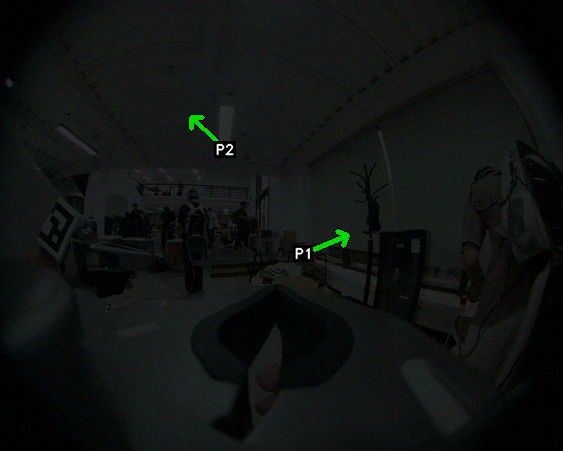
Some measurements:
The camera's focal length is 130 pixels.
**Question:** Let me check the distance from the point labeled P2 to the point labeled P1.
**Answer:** Approx. 301 centimetres

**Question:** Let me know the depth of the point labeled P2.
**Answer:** Approx. 152 centimetres

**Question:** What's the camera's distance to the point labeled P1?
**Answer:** Approx. 190 centimetres

